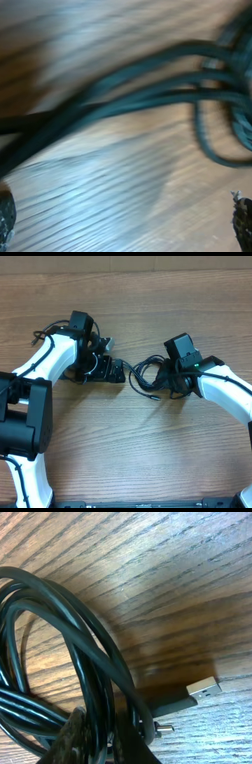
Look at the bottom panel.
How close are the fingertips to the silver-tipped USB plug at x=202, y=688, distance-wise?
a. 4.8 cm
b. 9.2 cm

a

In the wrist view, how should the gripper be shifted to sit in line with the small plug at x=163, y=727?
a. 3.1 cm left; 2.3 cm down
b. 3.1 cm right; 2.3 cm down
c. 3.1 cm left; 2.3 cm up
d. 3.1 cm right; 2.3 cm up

b

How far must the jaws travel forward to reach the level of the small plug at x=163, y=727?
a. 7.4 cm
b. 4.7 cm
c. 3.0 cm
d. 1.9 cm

d

